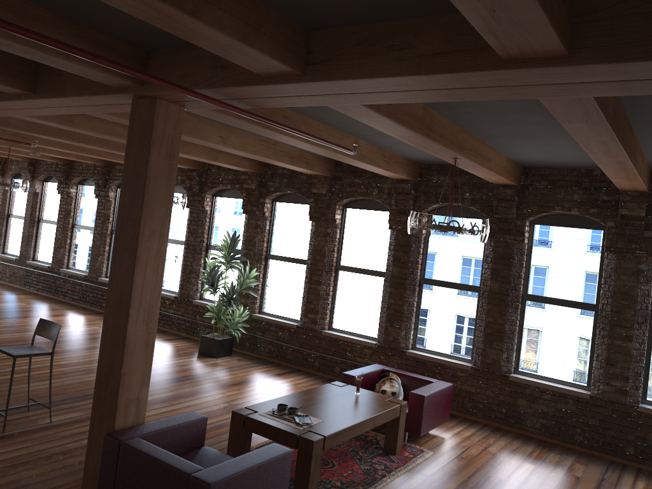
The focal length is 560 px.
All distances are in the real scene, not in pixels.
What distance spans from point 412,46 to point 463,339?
5.71 m

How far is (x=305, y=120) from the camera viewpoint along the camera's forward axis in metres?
5.82

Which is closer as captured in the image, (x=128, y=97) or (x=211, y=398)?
(x=128, y=97)

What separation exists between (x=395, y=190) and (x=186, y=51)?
476cm

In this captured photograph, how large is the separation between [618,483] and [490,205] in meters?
3.50

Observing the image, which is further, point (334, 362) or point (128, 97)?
point (334, 362)

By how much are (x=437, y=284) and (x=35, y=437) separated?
5.28 metres

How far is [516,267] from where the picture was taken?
7385mm

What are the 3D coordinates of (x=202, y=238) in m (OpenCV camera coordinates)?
(-2.33, 0.38, 10.65)

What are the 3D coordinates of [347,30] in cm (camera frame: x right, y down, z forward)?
(12, -106, 319)

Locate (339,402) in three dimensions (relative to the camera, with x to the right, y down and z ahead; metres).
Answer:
(0.14, 1.85, 5.67)

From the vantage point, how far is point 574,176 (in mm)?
7021

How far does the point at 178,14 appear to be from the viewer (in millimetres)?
2580

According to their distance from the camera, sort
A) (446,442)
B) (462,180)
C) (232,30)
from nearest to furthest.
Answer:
(232,30), (446,442), (462,180)

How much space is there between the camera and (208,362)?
8.81m

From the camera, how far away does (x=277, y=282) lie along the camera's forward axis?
9700mm

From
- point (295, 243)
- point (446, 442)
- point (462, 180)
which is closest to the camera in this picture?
point (446, 442)

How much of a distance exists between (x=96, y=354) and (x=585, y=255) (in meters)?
7.03

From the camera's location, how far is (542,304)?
287 inches

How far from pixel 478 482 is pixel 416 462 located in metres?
0.62

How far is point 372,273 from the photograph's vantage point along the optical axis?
869 centimetres

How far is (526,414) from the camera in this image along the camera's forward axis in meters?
7.12

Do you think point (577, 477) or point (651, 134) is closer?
point (651, 134)
